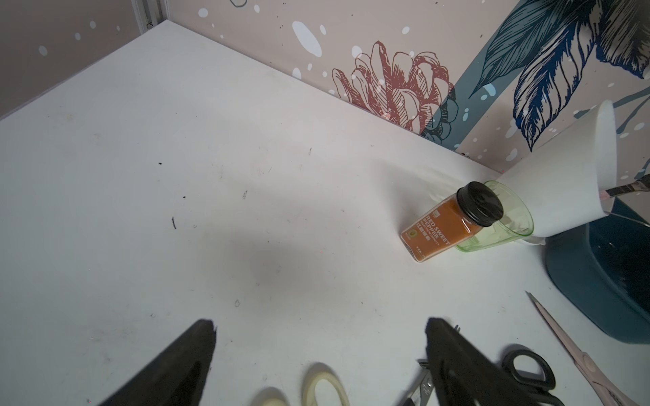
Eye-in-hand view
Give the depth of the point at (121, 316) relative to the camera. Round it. about 0.18 metres
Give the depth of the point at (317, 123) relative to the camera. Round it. about 0.37 metres
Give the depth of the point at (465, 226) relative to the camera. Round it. about 0.23 metres
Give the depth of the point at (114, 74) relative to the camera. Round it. about 0.30 metres
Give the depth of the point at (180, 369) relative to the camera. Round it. about 0.07 metres
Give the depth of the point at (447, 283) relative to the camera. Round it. about 0.29 metres
